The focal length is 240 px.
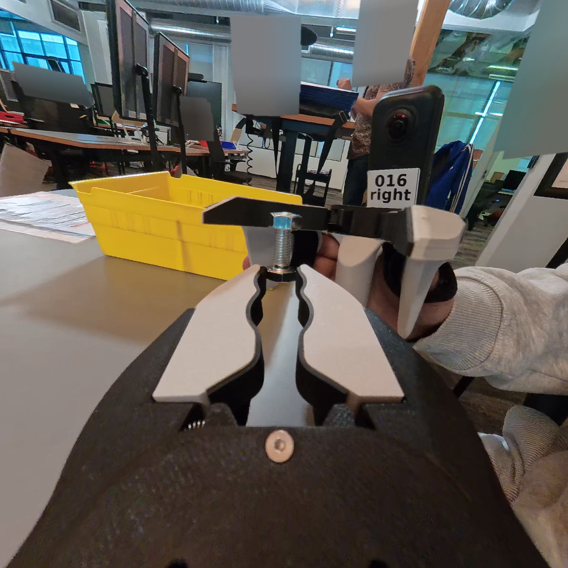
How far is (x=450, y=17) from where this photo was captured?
2775 millimetres

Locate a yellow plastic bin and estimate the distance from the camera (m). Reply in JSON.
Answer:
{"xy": [153, 221], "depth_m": 0.307}

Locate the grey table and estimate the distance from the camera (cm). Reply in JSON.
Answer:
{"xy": [92, 307], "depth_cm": 26.0}

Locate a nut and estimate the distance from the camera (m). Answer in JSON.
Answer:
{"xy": [278, 273], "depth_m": 0.131}

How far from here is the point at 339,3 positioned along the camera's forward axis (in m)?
3.401

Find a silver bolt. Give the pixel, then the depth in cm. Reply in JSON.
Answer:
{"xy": [282, 243], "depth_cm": 12.7}

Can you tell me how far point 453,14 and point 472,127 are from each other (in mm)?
2712

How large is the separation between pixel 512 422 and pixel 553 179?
666 mm

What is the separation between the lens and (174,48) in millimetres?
1057

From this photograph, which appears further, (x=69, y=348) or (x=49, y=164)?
(x=49, y=164)

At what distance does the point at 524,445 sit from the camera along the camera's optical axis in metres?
0.241

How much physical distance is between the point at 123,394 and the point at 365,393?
65 mm

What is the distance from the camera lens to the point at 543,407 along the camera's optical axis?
296mm

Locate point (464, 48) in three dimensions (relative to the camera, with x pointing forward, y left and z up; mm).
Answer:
(3725, -2823, 3674)

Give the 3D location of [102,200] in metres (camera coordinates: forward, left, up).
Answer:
(0.304, 0.231, 0.107)

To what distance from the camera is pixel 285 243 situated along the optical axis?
0.418 ft

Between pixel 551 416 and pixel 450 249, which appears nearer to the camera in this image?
pixel 450 249

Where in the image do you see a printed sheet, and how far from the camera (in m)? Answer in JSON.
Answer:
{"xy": [40, 212], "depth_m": 0.470}

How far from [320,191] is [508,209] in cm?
254.7

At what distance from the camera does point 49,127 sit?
2.454 meters

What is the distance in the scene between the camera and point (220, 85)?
4.656 m

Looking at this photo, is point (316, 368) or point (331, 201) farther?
point (331, 201)
